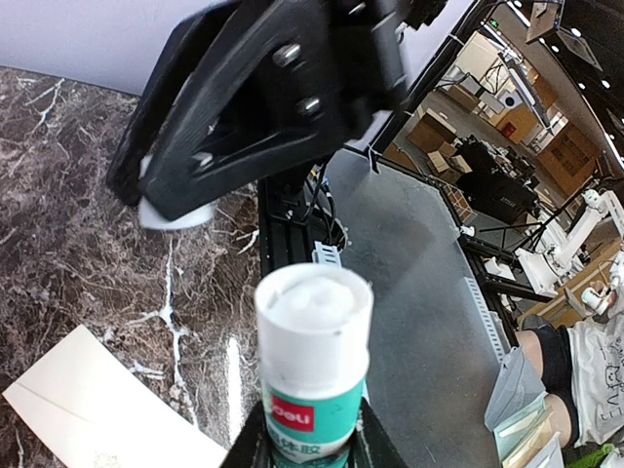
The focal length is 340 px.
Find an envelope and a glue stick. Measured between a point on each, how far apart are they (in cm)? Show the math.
Envelope: at (83, 404), depth ≈ 22.2 cm
Glue stick: at (313, 307), depth ≈ 5.5 cm
Difference in the image plane ≈ 23.5 cm
Depth difference = 22.2 − 5.5 = 16.7 cm
Distance = √(difference in the image plane² + depth difference²) = √(23.5² + 16.7²) = 28.8 cm
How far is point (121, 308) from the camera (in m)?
0.301
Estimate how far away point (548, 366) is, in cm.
67.0
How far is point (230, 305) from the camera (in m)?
0.368
